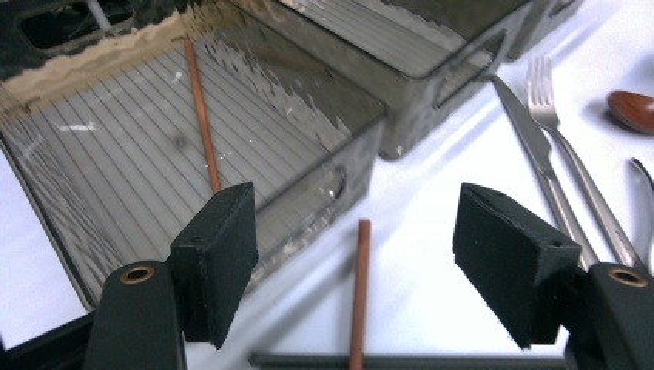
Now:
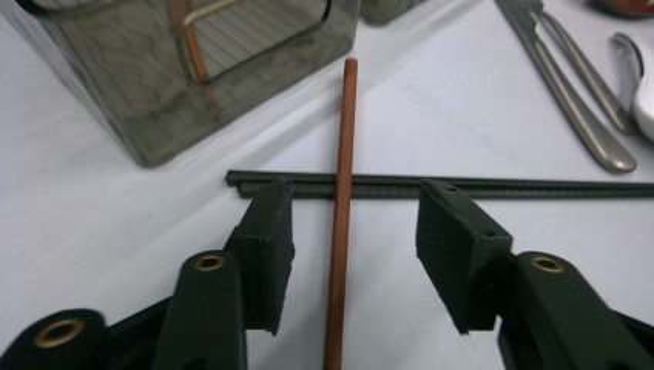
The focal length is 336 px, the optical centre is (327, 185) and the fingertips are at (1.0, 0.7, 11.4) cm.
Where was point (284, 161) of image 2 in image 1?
[301, 335]
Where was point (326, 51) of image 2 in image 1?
[342, 207]
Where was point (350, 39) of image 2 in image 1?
[366, 184]
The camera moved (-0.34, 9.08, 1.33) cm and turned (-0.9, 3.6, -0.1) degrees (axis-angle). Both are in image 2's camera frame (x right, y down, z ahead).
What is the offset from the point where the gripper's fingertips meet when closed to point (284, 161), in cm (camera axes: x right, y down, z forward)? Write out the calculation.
In image 1: (301, 335)
Lens distortion: small
Without the rotation = (301, 335) rotated by (0.9, -3.6, 0.1) degrees = (280, 330)
Shift in y = 330 − 161 = 169 px
Pixels from centre = 330 − 185 = 145 px
Depth = (focal length × move down − pixels from centre × move ahead) ÷ shift = (336 × 9.08 − 145 × 1.33) ÷ 169 = (3050.88 − 192.85) ÷ 169 = 2858.03 ÷ 169 = 16.9 cm
Right of the camera = (x − centre x) × depth ÷ focal length = (284 − 327) × 16.9 ÷ 336 = -2.2 cm
Down from the camera = (y − centre y) × depth ÷ focal length = (161 − 185) × 16.9 ÷ 336 = -1.2 cm
From the fingertips = (right, down, depth) − fingertips = (-2.2, -1.2, 16.9) − (1.0, 0.7, 11.4) = (-3.2, -1.9, 5.5) cm
Between the fingers? no
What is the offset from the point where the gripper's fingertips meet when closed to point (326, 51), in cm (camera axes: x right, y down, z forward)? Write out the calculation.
In image 1: (342, 207)
Lens distortion: small
Without the rotation = (342, 207) rotated by (0.9, -3.6, 0.1) degrees = (321, 202)
Shift in y = 202 − 51 = 151 px
Pixels from centre = 202 − 185 = 17 px
Depth = (focal length × move down − pixels from centre × move ahead) ÷ shift = (336 × 9.08 − 17 × 1.33) ÷ 151 = (3050.88 − 22.61) ÷ 151 = 3028.27 ÷ 151 = 20.1 cm
Right of the camera = (x − centre x) × depth ÷ focal length = (326 − 327) × 20.1 ÷ 336 = -0.1 cm
Down from the camera = (y − centre y) × depth ÷ focal length = (51 − 185) × 20.1 ÷ 336 = -8.0 cm
From the fingertips = (right, down, depth) − fingertips = (-0.1, -8.0, 20.1) − (1.0, 0.7, 11.4) = (-1.1, -8.7, 8.7) cm
Between the fingers? no
